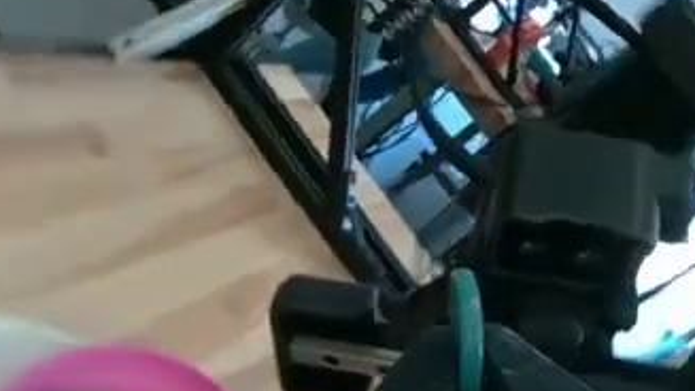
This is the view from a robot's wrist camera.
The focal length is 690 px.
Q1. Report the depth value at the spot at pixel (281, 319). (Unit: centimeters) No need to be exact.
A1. ~24 cm

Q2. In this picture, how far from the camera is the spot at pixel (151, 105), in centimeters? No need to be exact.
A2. ~73 cm

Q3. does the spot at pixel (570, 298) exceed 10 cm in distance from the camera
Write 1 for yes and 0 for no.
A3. 1

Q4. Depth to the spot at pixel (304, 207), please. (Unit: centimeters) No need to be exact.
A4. ~82 cm

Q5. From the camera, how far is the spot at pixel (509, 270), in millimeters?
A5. ~217 mm

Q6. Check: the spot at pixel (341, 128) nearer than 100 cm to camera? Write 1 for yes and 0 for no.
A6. 1

